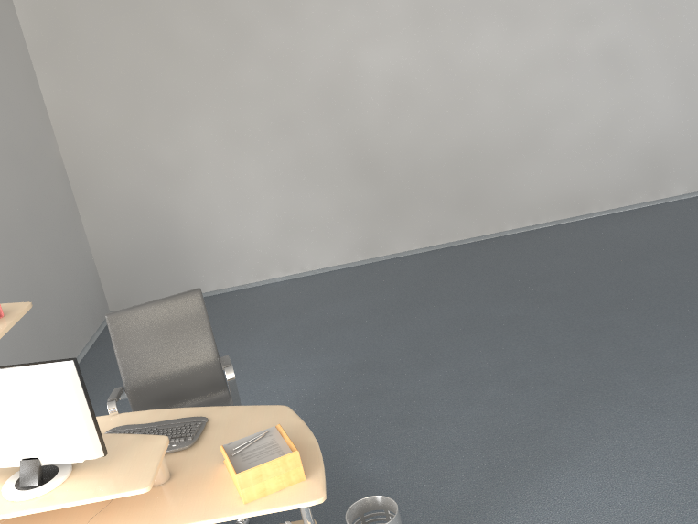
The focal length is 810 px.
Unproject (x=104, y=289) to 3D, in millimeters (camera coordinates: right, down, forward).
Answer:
(-2217, 245, 7296)

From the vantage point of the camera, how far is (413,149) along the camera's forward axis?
6933 mm

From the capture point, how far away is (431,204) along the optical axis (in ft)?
23.3

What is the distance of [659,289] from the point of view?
17.8 feet

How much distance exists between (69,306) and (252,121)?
2148mm

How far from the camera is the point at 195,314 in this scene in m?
4.02

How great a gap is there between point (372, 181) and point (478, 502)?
3.78 meters

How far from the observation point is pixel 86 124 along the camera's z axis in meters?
6.83

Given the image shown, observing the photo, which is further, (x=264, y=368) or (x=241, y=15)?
(x=241, y=15)

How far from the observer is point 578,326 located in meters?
5.16

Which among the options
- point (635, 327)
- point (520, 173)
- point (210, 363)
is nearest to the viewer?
point (210, 363)

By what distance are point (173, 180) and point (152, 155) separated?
0.93 ft

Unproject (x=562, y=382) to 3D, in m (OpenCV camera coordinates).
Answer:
(1.17, 0.66, 4.55)

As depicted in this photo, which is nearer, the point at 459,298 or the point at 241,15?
the point at 459,298

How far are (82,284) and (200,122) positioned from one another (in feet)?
5.60

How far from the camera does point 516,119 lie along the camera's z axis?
686 centimetres

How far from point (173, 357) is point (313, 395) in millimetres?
1271

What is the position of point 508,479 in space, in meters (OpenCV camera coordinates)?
(0.73, 1.00, 3.82)

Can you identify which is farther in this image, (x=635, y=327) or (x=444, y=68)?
(x=444, y=68)

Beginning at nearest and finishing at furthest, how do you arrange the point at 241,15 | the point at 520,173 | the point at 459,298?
the point at 459,298 < the point at 241,15 < the point at 520,173

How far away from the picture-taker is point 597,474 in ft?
12.2

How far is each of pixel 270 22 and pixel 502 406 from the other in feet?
12.4

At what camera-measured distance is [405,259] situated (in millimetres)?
7092
